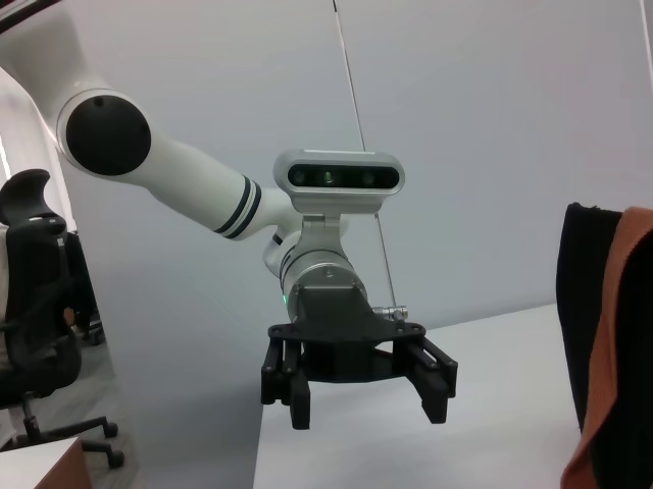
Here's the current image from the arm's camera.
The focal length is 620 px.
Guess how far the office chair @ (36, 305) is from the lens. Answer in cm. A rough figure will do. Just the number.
244
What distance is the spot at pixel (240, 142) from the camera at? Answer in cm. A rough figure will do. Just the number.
83
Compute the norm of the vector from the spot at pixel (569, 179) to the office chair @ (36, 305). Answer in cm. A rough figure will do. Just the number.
220
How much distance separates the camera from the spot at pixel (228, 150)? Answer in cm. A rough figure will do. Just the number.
83
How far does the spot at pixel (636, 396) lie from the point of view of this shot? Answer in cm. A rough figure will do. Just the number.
30
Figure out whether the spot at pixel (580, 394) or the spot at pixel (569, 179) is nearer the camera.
spot at pixel (580, 394)
